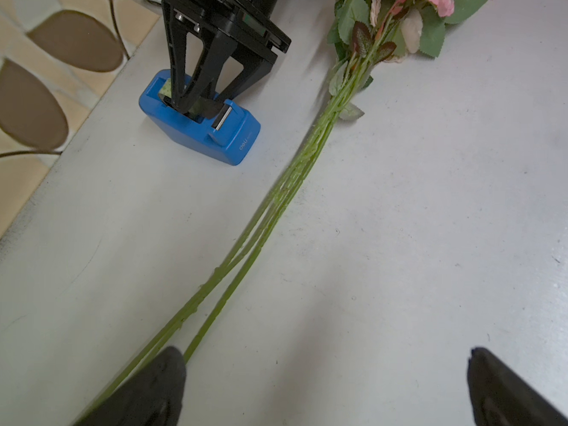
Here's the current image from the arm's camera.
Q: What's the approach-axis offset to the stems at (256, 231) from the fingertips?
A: Around 165 millimeters.
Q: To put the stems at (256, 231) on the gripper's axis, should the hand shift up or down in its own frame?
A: Down.
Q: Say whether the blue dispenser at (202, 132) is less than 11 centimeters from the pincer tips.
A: No.
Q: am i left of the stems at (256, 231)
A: No.
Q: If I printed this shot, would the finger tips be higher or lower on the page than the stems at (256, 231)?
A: Lower.
